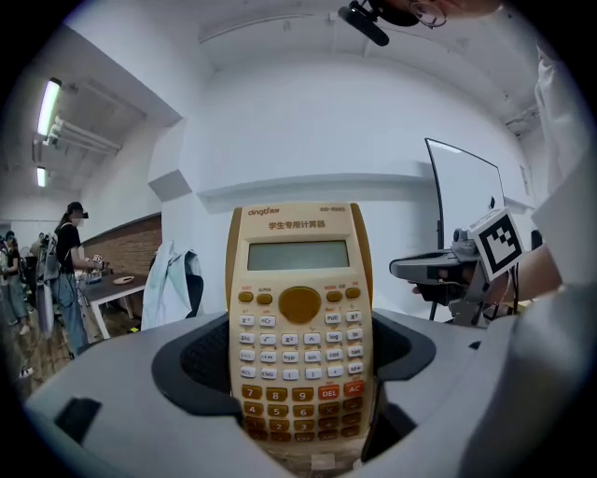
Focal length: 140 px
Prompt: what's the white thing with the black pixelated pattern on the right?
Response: It's a square fiducial marker mounted on a handheld-looking device.

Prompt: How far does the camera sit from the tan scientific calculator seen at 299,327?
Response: 3.3 in

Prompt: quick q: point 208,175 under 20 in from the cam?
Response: No

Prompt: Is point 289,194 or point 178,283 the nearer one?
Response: Point 178,283

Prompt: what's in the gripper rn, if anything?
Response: A gold and tan calculator

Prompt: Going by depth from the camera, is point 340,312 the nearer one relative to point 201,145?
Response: Yes

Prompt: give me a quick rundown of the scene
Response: A fisheye wrist view of a bright white room, with a student calculator upright between dark gripper fingers in the center. People are standing near a table on the left, and a jacket is draped over a chair by the wall. On the right there's another device with a black and white square marker, in front of a large panel.

